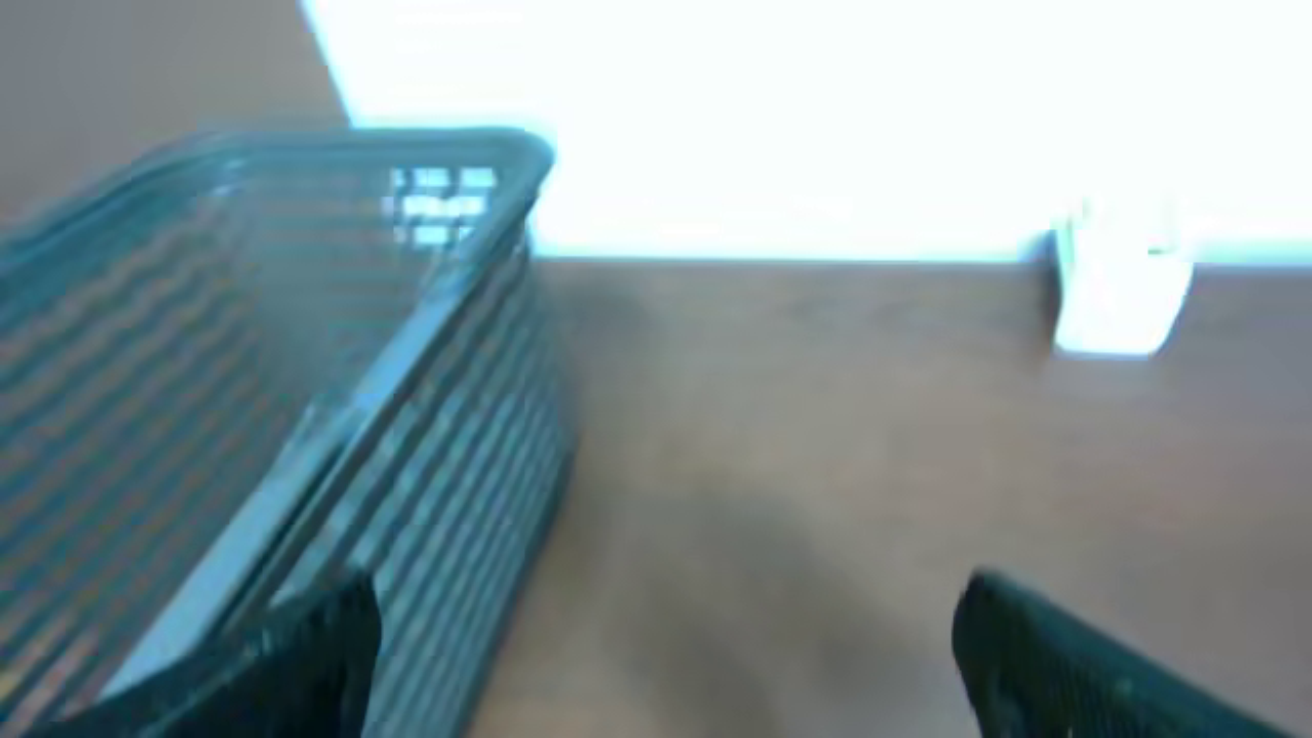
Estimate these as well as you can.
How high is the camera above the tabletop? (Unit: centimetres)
42.9
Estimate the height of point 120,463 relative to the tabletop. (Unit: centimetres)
14.6
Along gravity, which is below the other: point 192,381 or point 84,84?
point 192,381
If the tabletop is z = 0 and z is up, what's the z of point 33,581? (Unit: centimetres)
13.4
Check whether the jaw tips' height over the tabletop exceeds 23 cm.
Yes
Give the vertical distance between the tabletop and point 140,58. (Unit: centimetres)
30.3
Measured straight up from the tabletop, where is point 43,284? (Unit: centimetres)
25.3
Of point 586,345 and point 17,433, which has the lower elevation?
point 586,345
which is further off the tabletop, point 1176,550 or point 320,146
point 320,146
